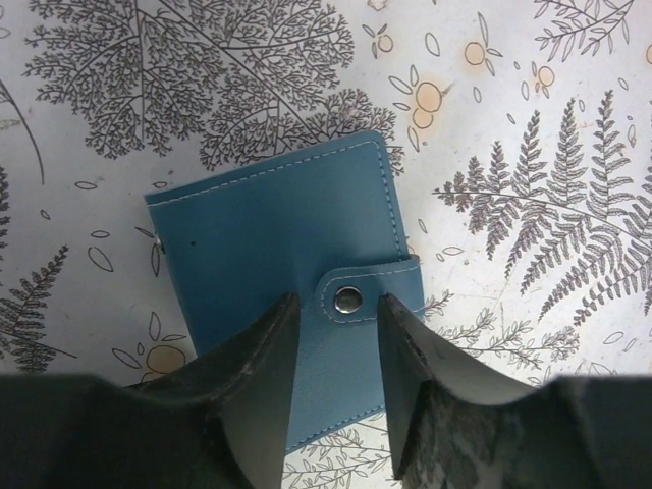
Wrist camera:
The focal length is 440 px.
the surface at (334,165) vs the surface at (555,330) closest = surface at (334,165)
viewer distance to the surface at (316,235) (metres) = 0.143
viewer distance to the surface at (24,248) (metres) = 0.135
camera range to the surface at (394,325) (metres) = 0.112
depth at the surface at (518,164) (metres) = 0.175
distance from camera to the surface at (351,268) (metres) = 0.148
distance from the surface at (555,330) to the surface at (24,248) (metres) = 0.213
